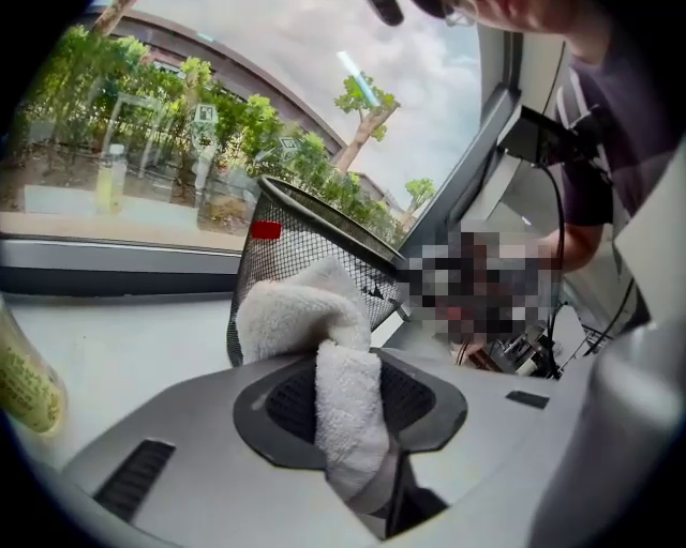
Q1. What's the length of the vector from the white cloth near (x=304, y=316) to the spot at pixel (x=488, y=193), in cm? Round it. Reply in plain English.
A1. I get 231cm.

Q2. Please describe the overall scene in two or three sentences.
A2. A gripper holds a white, fluffy cloth next to a dark mesh container on a light surface. A large window behind it reveals green shrubs, trees and a cloudy sky, while a bottle stands at the left edge. A person in dark clothing is partly visible on the right, near some cables and a pixelated area.

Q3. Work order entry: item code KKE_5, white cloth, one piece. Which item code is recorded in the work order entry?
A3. The recorded item code is KKE_5.

Q4. Work out which of the spot at pixel (x=488, y=193) and the spot at pixel (x=343, y=385) is closer to the camera. Reply in plain English.
A4. That would be the spot at pixel (x=343, y=385).

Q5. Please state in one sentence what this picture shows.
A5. The picture shows a wide-angle view from a gripper holding a white cloth in front of a mesh container, beside a window with greenery outside.

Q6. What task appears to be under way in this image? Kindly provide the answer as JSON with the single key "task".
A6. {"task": "handling a white cloth with a gripper at a mesh container"}

